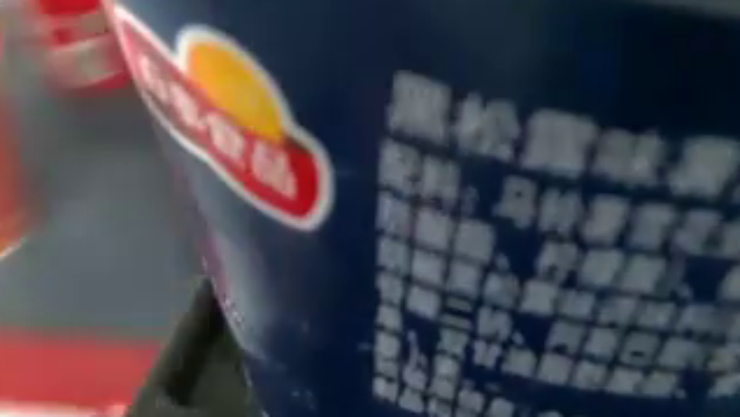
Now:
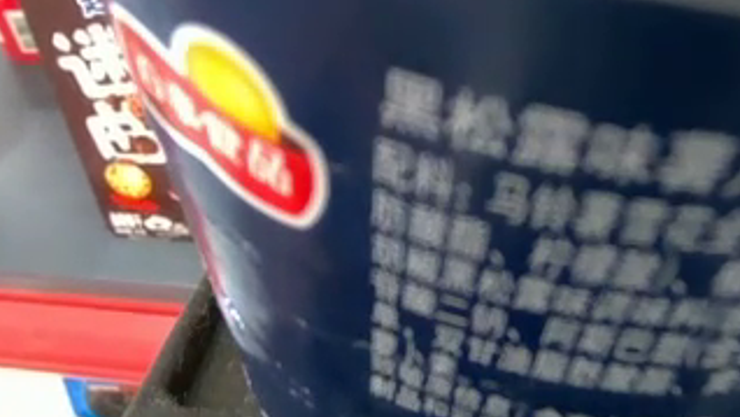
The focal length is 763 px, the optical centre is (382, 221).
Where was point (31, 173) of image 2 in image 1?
[127, 213]
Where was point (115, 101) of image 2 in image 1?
hidden
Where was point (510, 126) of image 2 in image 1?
moved
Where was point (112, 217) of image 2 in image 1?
hidden
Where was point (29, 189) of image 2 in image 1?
[129, 231]
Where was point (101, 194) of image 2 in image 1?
hidden
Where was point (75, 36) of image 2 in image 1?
hidden
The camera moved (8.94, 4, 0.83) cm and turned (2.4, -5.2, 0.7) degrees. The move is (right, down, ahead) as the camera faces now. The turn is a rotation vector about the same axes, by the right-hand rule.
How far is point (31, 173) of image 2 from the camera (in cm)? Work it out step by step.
Match in image 1: (127, 213)
Lens distortion: small
With the camera's turn undone = (127, 213) rotated by (-2.4, 5.2, -0.7) degrees = (202, 247)
Shift in x = 202 - 31 = 171 px
Pixels from centre = 202 - 382 = -180 px
Depth = (focal length * move right - pixels from centre * move ahead) / shift = (763 * 8.94 - (-180) * 0.83) / 171 = (6821.22 - (-149.4)) / 171 = 6970.62 / 171 = 40.8 cm
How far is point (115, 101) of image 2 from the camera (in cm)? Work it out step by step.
Match in image 1: hidden, so can't triangulate
Estimated depth ≈ 30.9 cm
